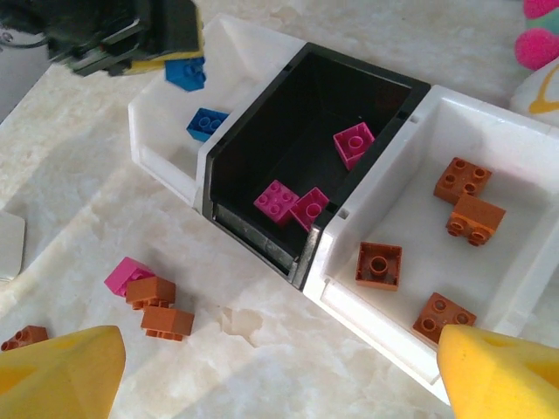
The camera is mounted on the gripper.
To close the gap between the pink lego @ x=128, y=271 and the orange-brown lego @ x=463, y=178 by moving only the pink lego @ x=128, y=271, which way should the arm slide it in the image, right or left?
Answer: right
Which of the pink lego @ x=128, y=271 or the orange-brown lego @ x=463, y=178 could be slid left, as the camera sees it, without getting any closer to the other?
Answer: the pink lego
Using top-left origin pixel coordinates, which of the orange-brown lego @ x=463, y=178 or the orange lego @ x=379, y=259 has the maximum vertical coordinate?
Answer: the orange lego
